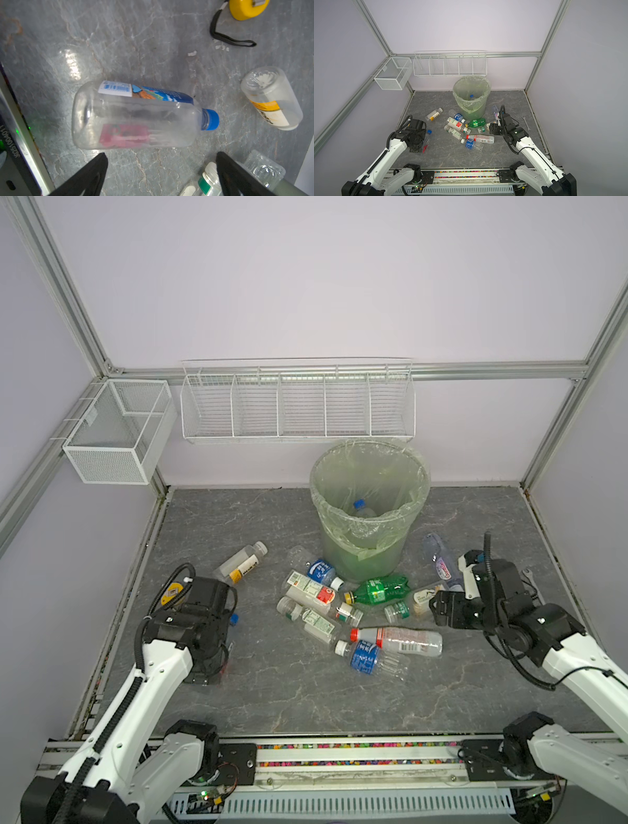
Find the gripper displacement, left-right and up-down in the camera view, that aligns it with the yellow tape measure at [246, 8]. 12.6 cm to the right / 12.2 cm up
Find the gripper displacement, left-right and up-down in the camera view, that aligns it with the yellow-labelled bottle at [272, 100]. 18.9 cm to the right / 0.0 cm up
Distance the end effector must still advance to draw level with the yellow tape measure at [246, 8]? 13.2 cm
